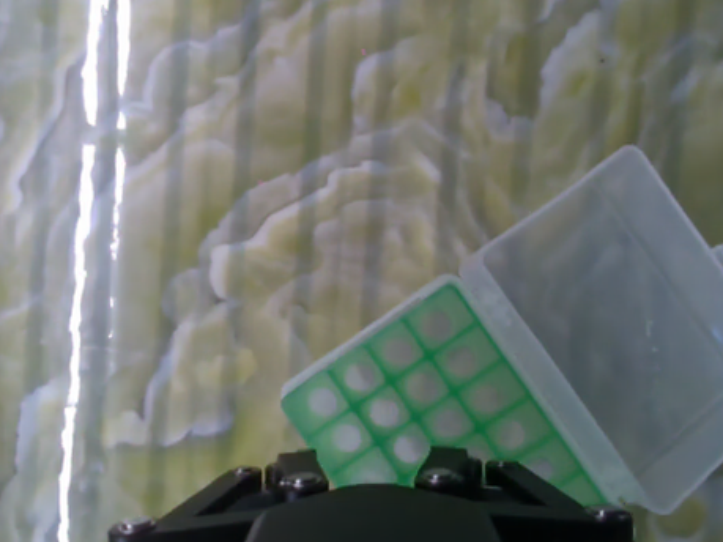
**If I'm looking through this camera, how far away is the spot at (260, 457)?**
16.6 in.

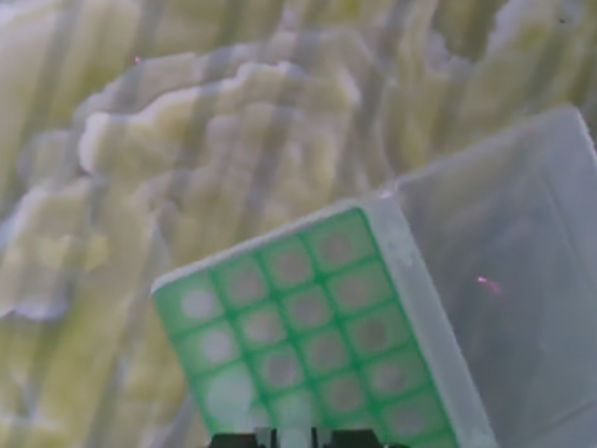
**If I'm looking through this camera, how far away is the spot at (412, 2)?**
17.0 in.

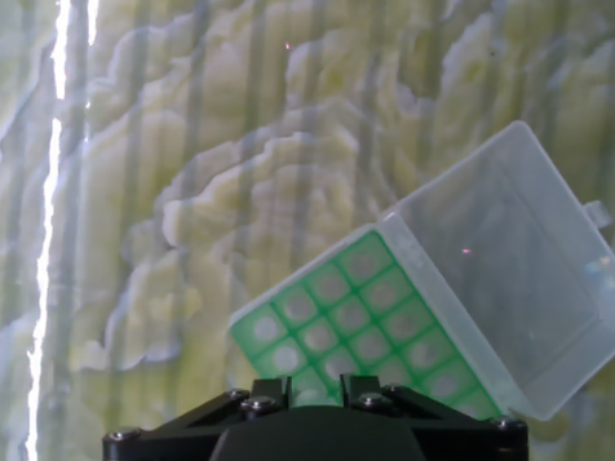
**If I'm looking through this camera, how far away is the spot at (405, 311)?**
10.4 in.

